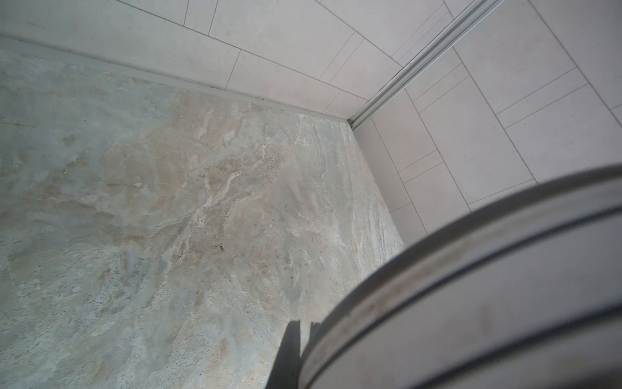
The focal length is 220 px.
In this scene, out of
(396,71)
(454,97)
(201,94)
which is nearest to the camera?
(201,94)

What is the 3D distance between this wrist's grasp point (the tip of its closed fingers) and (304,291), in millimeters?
286

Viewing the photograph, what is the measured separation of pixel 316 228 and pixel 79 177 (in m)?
0.352

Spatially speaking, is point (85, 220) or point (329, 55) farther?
point (329, 55)

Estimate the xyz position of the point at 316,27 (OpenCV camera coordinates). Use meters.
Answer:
(0.030, -0.321, 0.417)

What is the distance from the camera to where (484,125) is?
530 mm

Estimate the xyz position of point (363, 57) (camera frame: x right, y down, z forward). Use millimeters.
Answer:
(156, -341, 532)

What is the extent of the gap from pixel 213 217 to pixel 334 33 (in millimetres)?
416

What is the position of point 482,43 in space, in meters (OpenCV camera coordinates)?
(0.430, -0.361, 0.512)

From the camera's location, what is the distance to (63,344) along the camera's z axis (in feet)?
0.636

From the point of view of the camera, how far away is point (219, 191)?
0.343 meters

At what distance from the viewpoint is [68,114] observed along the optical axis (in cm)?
26.2

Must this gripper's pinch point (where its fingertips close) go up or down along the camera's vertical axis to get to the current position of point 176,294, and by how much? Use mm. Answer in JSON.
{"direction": "down", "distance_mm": 46}

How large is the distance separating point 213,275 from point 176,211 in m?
0.095

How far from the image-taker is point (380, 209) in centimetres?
62.6

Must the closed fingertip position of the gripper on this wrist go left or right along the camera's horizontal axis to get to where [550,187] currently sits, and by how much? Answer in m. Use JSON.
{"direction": "right", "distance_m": 0.048}

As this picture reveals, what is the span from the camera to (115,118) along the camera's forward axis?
0.292m

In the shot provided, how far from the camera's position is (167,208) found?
0.289m

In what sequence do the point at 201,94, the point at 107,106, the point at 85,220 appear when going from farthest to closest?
1. the point at 201,94
2. the point at 107,106
3. the point at 85,220

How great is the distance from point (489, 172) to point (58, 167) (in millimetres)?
791

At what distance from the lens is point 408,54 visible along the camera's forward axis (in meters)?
0.580

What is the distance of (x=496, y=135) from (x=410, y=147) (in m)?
0.195

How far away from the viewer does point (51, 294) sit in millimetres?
201

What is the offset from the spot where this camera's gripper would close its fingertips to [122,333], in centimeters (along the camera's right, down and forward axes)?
(-17.9, 6.8, 12.5)

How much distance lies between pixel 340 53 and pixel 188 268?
511mm

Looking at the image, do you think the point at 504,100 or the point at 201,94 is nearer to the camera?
the point at 201,94

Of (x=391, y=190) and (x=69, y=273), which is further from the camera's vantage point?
(x=391, y=190)
